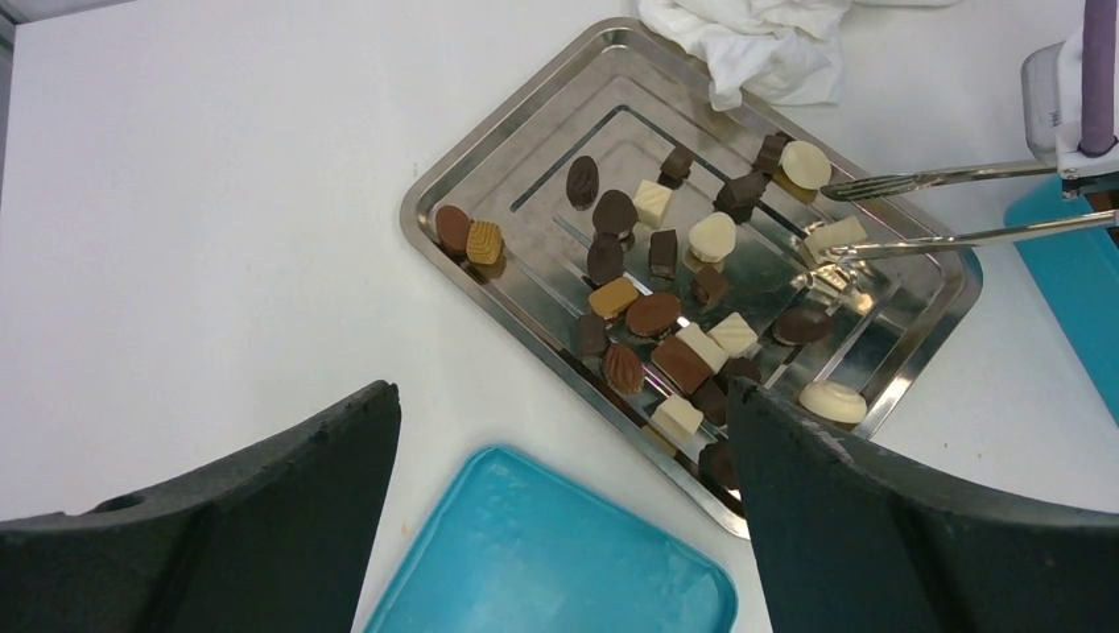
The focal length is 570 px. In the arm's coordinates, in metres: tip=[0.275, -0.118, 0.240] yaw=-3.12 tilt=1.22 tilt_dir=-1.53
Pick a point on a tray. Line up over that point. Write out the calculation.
Tray: at (611, 104)
Where the gripper would land: (587, 466)
Gap right in the picture ≈ 0.025 m
Gap up in the picture ≈ 0.274 m
Picture right, in the arm's axes = (cos(yaw), sin(yaw)) = (cos(-3.12), sin(-3.12)) = (-1.000, -0.022)
Picture up, in the arm's axes = (-sin(yaw), cos(yaw)) = (0.022, -1.000)
Move = gap right × picture right + gap up × picture up = 0.025 × (-1.000, -0.022) + 0.274 × (0.022, -1.000) = (-0.019, -0.275) m
Goal = tip + move = (0.275, -0.118) + (-0.019, -0.275) = (0.256, -0.393) m
Length of the move = √((-0.019)² + (-0.275)²) = 0.276 m
Lined up before the move (within 0.02 m)? 0.276 ≥ 0.02, so no
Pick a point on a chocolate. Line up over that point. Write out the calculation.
Chocolate: at (585, 168)
Where the gripper would land: (587, 466)
Gap right in the picture ≈ 0.003 m
Gap up in the picture ≈ 0.208 m
Picture right, in the arm's axes = (cos(yaw), sin(yaw)) = (cos(-3.12), sin(-3.12)) = (-1.000, -0.022)
Picture up, in the arm's axes = (-sin(yaw), cos(yaw)) = (0.022, -1.000)
Move = gap right × picture right + gap up × picture up = 0.003 × (-1.000, -0.022) + 0.208 × (0.022, -1.000) = (0.002, -0.208) m
Goal = tip + move = (0.275, -0.118) + (0.002, -0.208) = (0.277, -0.326) m
Length of the move = √(0.002² + (-0.208)²) = 0.208 m
Lined up before the move (within 0.02 m)? 0.208 ≥ 0.02, so no
